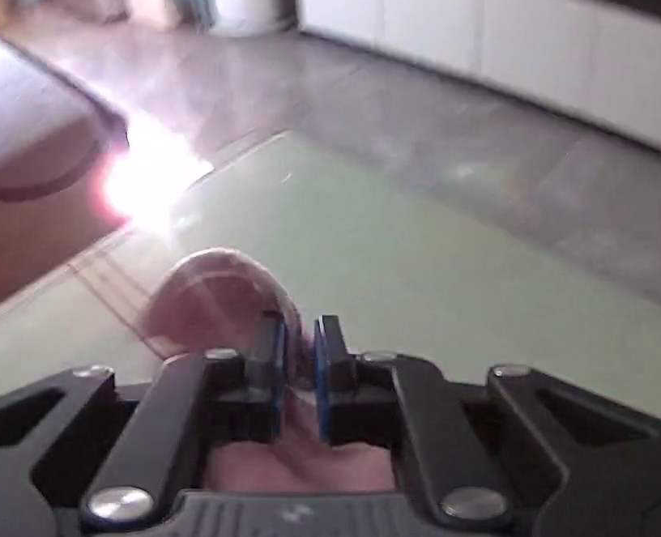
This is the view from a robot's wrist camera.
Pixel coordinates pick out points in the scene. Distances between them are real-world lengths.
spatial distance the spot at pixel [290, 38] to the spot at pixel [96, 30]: 1.06 m
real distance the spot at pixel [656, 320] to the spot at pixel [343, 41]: 1.97 m
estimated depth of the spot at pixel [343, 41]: 2.24 m
